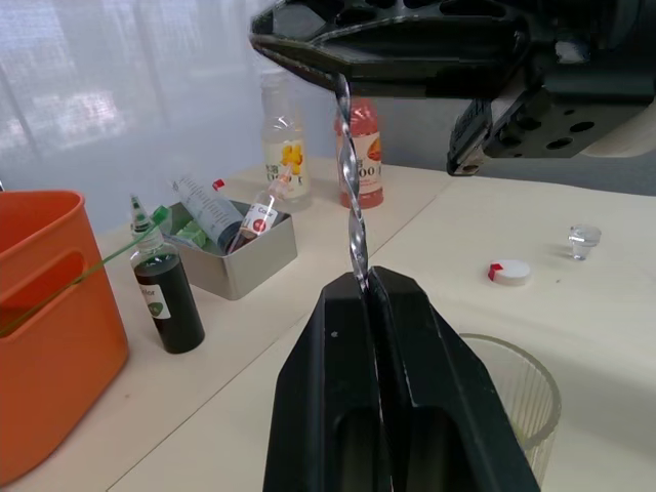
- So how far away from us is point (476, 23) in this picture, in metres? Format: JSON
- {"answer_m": 0.096}
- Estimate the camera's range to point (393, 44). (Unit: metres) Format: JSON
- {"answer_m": 0.097}
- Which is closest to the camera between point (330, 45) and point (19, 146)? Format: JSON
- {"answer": "point (330, 45)"}
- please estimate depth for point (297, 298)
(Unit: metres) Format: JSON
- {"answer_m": 0.419}
